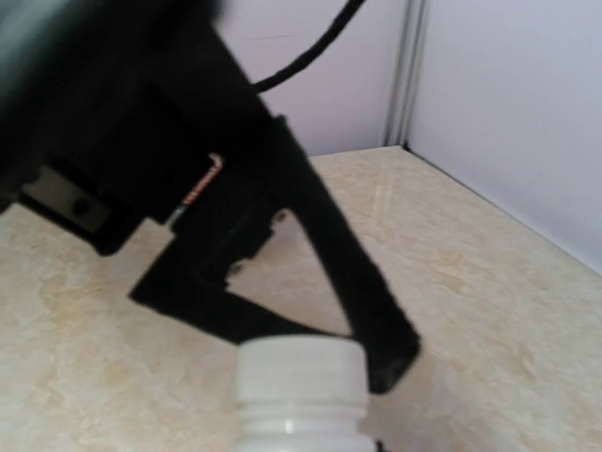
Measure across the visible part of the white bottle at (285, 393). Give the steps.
Physical size: about 2.4 cm
Endpoints: (236, 393), (368, 393)
Size in pixels = 368 - 236 = 132 px
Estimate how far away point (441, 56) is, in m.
0.748
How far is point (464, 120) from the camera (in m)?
0.733
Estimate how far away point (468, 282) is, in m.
0.497
